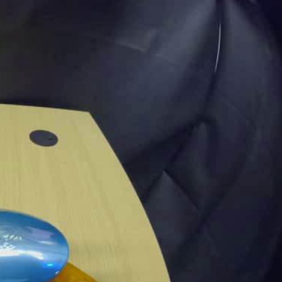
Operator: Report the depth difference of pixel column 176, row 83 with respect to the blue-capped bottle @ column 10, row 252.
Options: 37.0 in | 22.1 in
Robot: 22.1 in
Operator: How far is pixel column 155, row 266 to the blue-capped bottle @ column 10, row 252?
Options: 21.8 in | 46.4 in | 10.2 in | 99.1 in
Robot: 10.2 in
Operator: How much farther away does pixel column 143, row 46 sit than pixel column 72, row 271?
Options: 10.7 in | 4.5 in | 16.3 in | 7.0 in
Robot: 16.3 in
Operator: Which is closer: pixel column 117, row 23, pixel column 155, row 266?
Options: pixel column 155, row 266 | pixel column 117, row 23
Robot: pixel column 155, row 266
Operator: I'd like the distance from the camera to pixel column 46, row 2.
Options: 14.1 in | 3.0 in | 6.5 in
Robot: 14.1 in
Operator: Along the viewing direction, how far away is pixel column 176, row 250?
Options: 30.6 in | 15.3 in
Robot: 30.6 in
